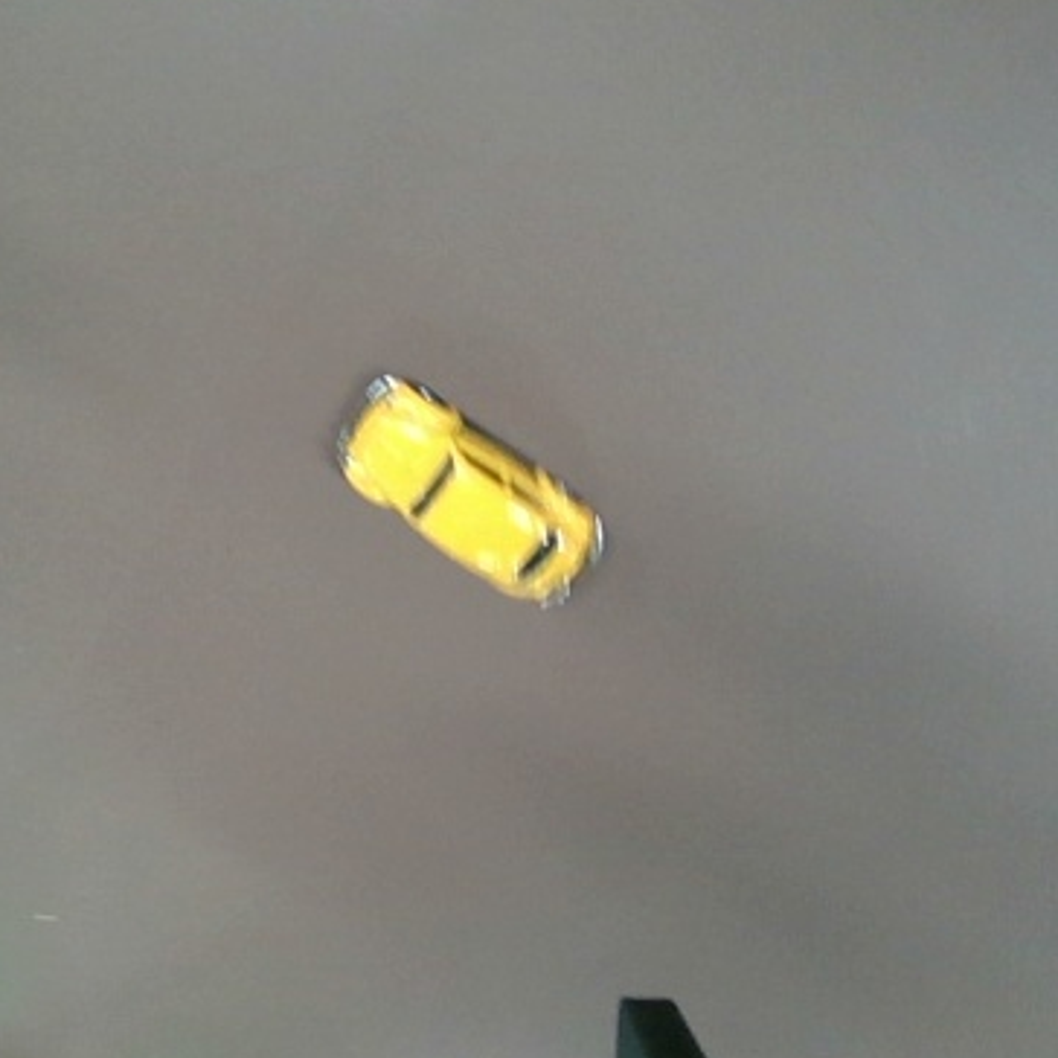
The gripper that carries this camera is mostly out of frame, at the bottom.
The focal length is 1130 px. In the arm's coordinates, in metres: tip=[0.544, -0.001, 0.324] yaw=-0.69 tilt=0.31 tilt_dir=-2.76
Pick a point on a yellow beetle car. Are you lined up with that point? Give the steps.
Yellow beetle car: pixel (489, 507)
Where the gripper would land: (448, 483)
Error right in the image ≈ 0.016 m
Error up in the image ≈ -0.010 m
Image right, in the arm's axes = (cos(yaw), sin(yaw)) = (cos(-0.69), sin(-0.69)) = (0.771, -0.637)
Image up, in the arm's axes = (-sin(yaw), cos(yaw)) = (0.637, 0.771)
Move = error right * image right + error up * image up = 0.016 * (0.771, -0.637) + (-0.010) * (0.637, 0.771) = (0.006, -0.018) m
New position = tip + move = (0.544, -0.001) + (0.006, -0.018) = (0.550, -0.019) m
Distance to move = sqrt(0.006^2 + (-0.018)^2) = 0.019 m
Lined up (within 0.02 m)? 0.019 < 0.02, so yes
